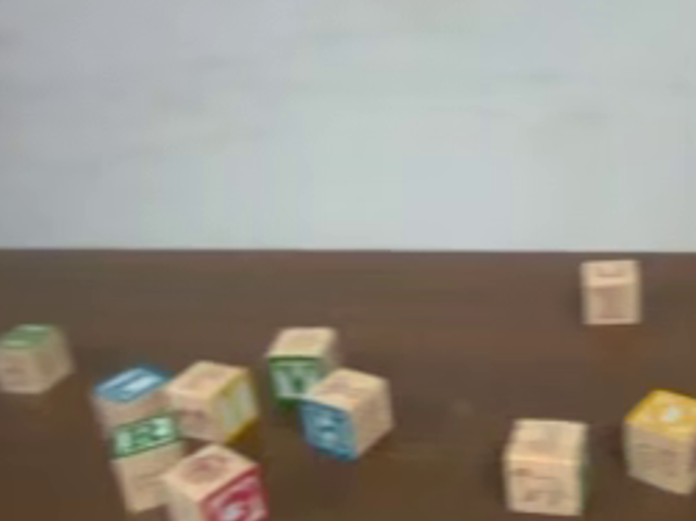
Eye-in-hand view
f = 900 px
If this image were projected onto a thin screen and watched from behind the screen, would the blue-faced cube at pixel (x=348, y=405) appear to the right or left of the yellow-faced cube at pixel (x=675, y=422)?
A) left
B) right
B
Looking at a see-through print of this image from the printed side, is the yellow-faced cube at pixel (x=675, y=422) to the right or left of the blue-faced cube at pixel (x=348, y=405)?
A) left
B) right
B
